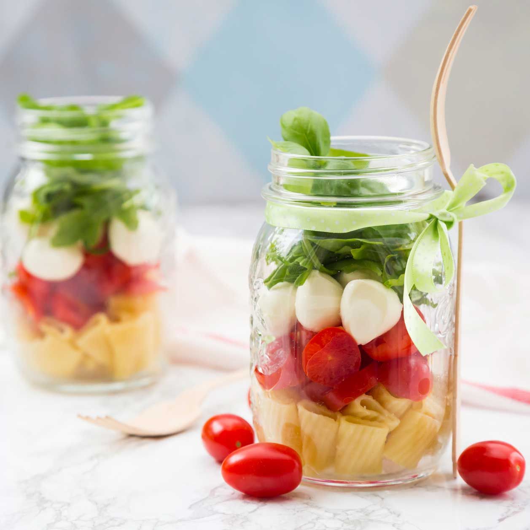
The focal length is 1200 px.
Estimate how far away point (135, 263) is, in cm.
57.3
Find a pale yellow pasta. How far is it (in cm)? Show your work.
Position in the image: (317, 434)
Edge pixels: (314, 402), (321, 470)
Apparent size = √((321 - 314)² + (470 - 402)²) = 68 px
Actual size ≈ 2.5 cm
Depth = focal length · actual size / apparent size = 1200 · 2.5 / 68 = 44.1 cm
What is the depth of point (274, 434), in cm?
45.5
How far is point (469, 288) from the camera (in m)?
0.660
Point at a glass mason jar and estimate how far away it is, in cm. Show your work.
Position in the image: (350, 314)
Edge pixels: (342, 136), (358, 484)
Apparent size = √((358 - 342)² + (484 - 136)²) = 348 px
Actual size ≈ 12.6 cm
Depth = focal length · actual size / apparent size = 1200 · 12.6 / 348 = 43.4 cm
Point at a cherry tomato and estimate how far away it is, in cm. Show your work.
Position in the image: (262, 470)
Edge pixels: (221, 470), (300, 469)
Apparent size = √((300 - 221)² + (470 - 469)²) = 79 px
Actual size ≈ 2.9 cm
Depth = focal length · actual size / apparent size = 1200 · 2.9 / 79 = 44.1 cm
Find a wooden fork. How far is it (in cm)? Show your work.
Position in the image: (168, 410)
Edge pixels: (80, 418), (247, 375)
Apparent size = √((247 - 80)² + (418 - 375)²) = 172 px
Actual size ≈ 7.6 cm
Depth = focal length · actual size / apparent size = 1200 · 7.6 / 172 = 53.0 cm
